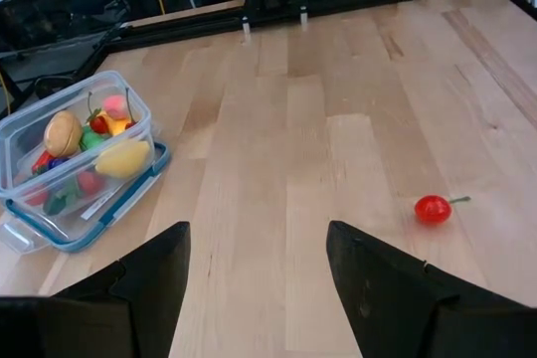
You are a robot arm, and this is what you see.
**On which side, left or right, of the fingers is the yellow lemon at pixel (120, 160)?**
left

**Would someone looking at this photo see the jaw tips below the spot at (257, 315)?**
no

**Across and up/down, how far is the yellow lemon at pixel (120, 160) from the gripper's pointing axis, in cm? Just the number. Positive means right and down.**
[-12.0, 3.8]

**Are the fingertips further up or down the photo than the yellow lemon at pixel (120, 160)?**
down

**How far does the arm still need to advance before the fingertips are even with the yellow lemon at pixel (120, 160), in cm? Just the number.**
22.8

